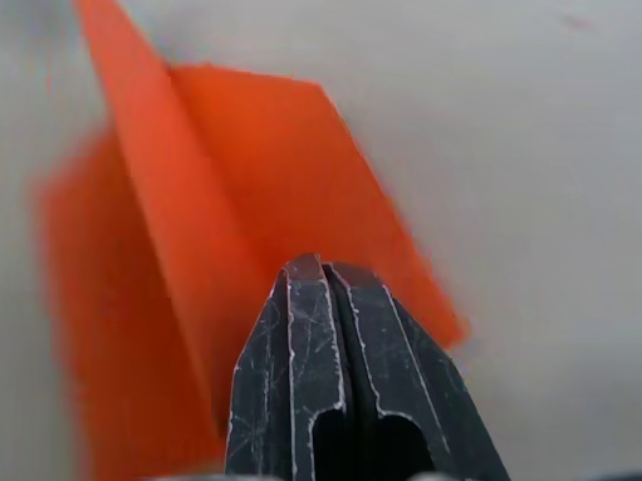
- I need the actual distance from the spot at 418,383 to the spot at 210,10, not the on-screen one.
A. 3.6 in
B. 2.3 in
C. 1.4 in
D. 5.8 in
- D. 5.8 in
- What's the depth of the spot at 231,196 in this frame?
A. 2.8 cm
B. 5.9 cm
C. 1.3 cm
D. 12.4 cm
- D. 12.4 cm
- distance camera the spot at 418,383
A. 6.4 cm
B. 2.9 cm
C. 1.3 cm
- A. 6.4 cm
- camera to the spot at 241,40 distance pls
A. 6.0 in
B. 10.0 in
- A. 6.0 in
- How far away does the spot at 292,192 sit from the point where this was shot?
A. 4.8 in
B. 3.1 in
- A. 4.8 in
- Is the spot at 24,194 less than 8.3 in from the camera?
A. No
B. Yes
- B. Yes
